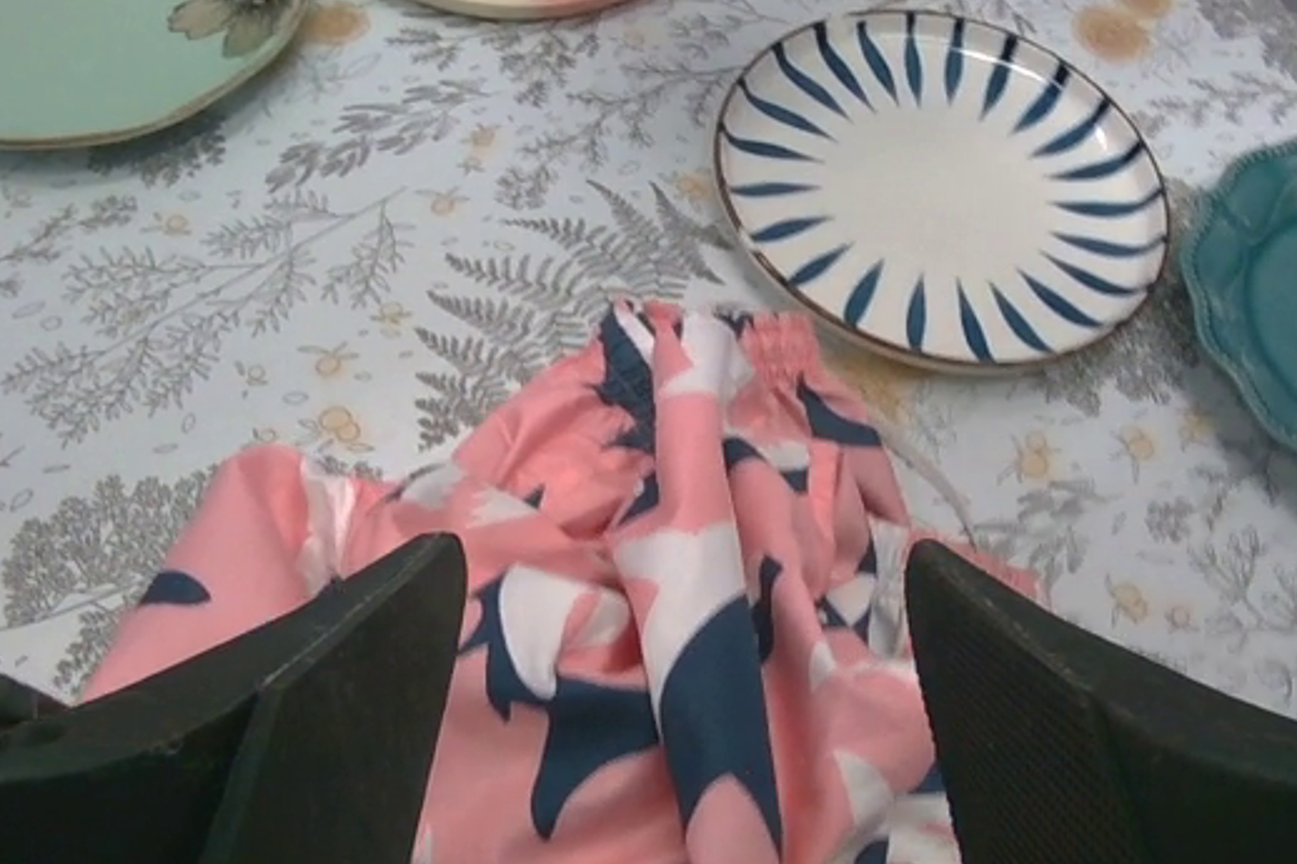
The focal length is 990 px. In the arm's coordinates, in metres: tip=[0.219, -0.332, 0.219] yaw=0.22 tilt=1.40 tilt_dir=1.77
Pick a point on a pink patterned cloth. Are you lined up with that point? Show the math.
Pink patterned cloth: at (687, 827)
Spot straight below the gripper: (625, 712)
Offset right in the image ≈ 0.014 m
Offset up in the image ≈ -0.026 m
Image right, in the arm's axes = (cos(yaw), sin(yaw)) = (cos(0.22), sin(0.22)) = (0.976, 0.218)
Image up, in the arm's axes = (-sin(yaw), cos(yaw)) = (-0.218, 0.976)
Move = offset right * image right + offset up * image up = 0.014 * (0.976, 0.218) + (-0.026) * (-0.218, 0.976) = (0.019, -0.022) m
Target = tip + move = (0.219, -0.332) + (0.019, -0.022) = (0.238, -0.354) m
Distance to move = sqrt(0.019^2 + (-0.022)^2) = 0.029 m
Lined up (within 0.02 m)? 0.029 >= 0.02, so no
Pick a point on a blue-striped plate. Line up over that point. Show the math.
Blue-striped plate: at (932, 181)
Spot straight below the gripper: (625, 712)
Offset right in the image ≈ 0.135 m
Offset up in the image ≈ 0.263 m
Image right, in the arm's axes = (cos(yaw), sin(yaw)) = (cos(0.22), sin(0.22)) = (0.976, 0.218)
Image up, in the arm's axes = (-sin(yaw), cos(yaw)) = (-0.218, 0.976)
Move = offset right * image right + offset up * image up = 0.135 * (0.976, 0.218) + 0.263 * (-0.218, 0.976) = (0.074, 0.286) m
Target = tip + move = (0.219, -0.332) + (0.074, 0.286) = (0.293, -0.046) m
Distance to move = sqrt(0.074^2 + 0.286^2) = 0.295 m
Lined up before the move (within 0.02 m)? 0.295 >= 0.02, so no
